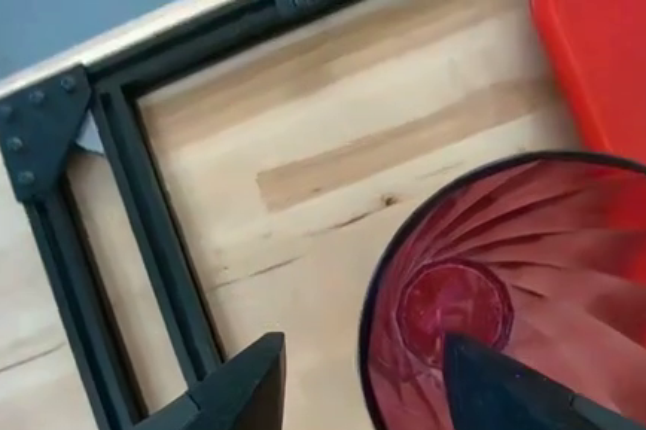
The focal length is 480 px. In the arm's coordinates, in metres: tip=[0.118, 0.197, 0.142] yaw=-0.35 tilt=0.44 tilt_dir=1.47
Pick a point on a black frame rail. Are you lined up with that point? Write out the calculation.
Black frame rail: at (40, 113)
Where the gripper would land: (379, 329)
Error right in the picture ~ -0.187 m
Error up in the picture ~ 0.120 m
Picture right, in the arm's axes = (cos(yaw), sin(yaw)) = (cos(-0.35), sin(-0.35)) = (0.939, -0.343)
Picture up, in the arm's axes = (-sin(yaw), cos(yaw)) = (0.343, 0.939)
Move = error right * picture right + error up * picture up = -0.187 * (0.939, -0.343) + 0.120 * (0.343, 0.939) = (-0.134, 0.177) m
Goal = tip + move = (0.118, 0.197) + (-0.134, 0.177) = (-0.016, 0.374) m
Length of the move = sqrt((-0.134)**2 + 0.177**2) = 0.222 m
Lined up (within 0.02 m)? 0.222 >= 0.02, so no
